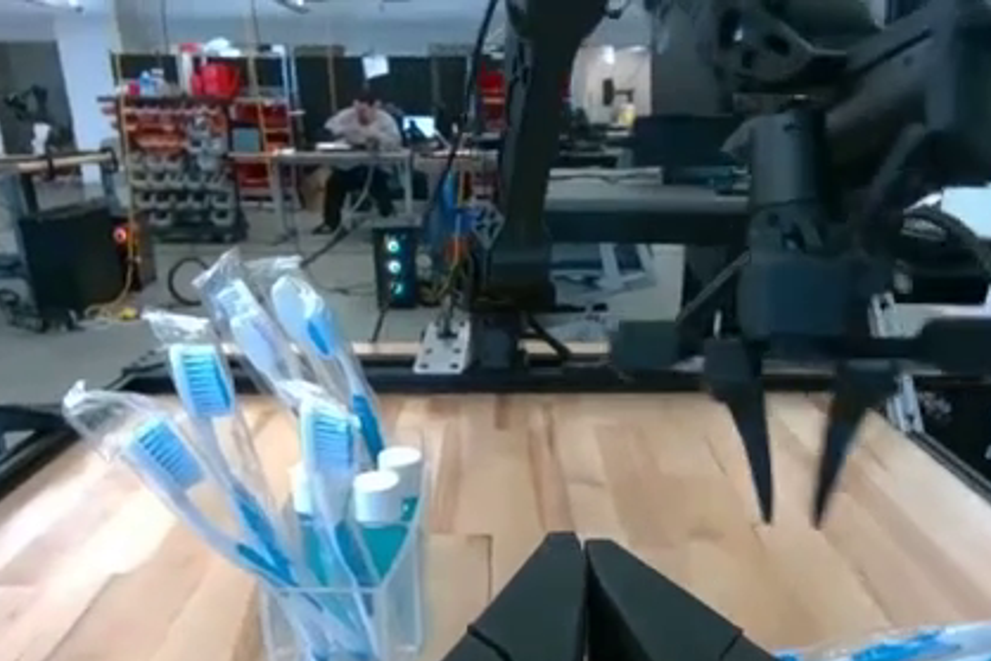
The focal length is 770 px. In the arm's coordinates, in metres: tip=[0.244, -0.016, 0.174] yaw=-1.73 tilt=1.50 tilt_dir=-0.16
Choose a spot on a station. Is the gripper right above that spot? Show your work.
Station: at (342, 605)
Spot straight below the gripper: below the picture
Error right in the picture ≈ -0.087 m
Error up in the picture ≈ 0.194 m
Picture right, in the arm's axes = (cos(yaw), sin(yaw)) = (cos(-1.73), sin(-1.73)) = (-0.159, -0.987)
Picture up, in the arm's axes = (-sin(yaw), cos(yaw)) = (0.987, -0.159)
Move = error right × picture right + error up × picture up = -0.087 × (-0.159, -0.987) + 0.194 × (0.987, -0.159) = (0.205, 0.055) m
Target = tip + move = (0.244, -0.016) + (0.205, 0.055) = (0.449, 0.039) m
Length of the move = √(0.205² + 0.055²) = 0.212 m
Lined up (within 0.02 m)? 0.212 ≥ 0.02, so no
